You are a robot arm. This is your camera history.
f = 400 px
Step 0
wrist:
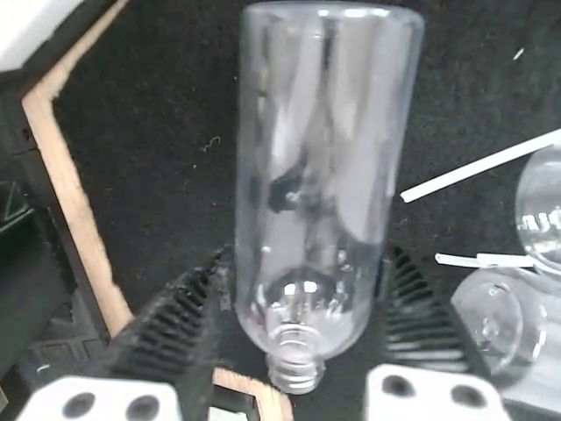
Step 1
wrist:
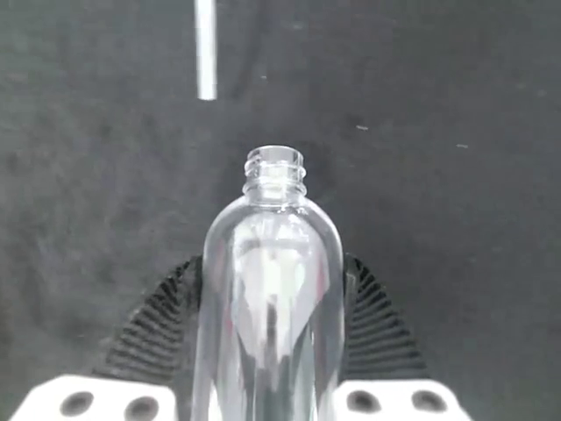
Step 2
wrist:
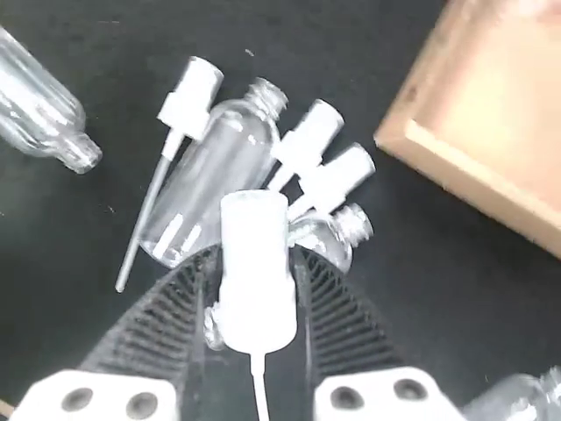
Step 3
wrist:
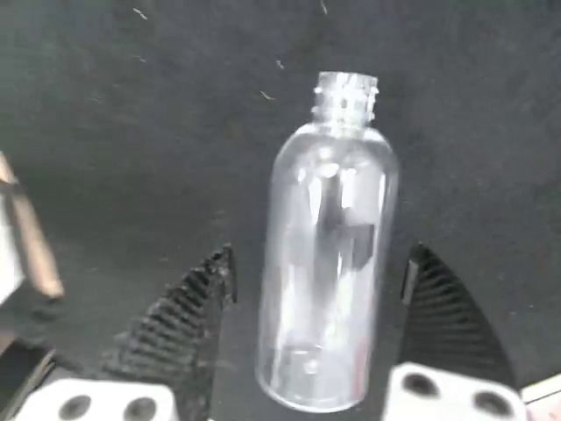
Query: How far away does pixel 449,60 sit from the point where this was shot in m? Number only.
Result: 0.133
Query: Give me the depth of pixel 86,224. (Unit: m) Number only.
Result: 0.176
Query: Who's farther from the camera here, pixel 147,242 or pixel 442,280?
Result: pixel 147,242
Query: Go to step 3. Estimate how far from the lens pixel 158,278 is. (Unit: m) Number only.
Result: 0.186
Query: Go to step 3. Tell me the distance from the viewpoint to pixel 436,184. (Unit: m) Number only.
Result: 0.152
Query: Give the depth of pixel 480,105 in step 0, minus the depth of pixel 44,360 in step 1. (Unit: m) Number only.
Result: -0.039
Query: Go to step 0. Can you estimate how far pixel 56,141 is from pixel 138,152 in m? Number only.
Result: 0.030
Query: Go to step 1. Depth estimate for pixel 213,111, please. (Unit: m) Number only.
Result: 0.144
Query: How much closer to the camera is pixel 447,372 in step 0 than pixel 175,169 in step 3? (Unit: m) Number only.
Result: 0.077
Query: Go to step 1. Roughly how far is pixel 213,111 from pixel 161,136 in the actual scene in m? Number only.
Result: 0.021
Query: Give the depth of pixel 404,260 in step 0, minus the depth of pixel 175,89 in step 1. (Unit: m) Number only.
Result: -0.021
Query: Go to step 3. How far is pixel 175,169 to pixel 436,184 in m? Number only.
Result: 0.102
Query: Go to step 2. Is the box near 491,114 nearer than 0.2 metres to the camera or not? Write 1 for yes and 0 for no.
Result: 0
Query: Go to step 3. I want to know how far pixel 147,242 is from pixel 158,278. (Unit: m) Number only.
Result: 0.020
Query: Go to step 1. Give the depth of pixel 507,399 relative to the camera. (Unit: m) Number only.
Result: 0.166
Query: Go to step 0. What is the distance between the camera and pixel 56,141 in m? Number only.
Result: 0.146
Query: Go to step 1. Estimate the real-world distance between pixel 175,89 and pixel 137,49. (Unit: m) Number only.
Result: 0.019
